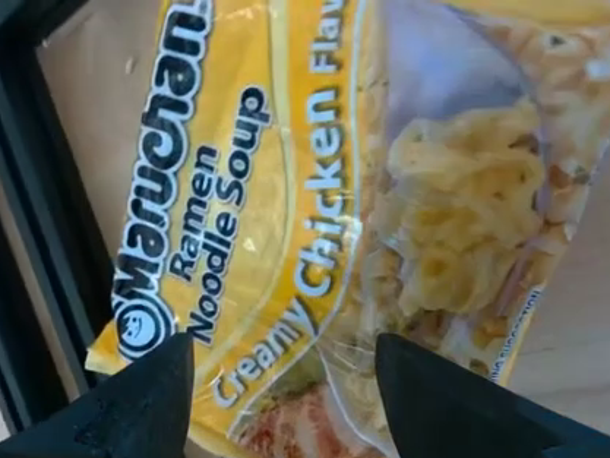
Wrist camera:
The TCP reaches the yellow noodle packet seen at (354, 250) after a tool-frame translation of one inch right, one inch up and zero inches back.
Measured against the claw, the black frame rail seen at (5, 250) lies left.
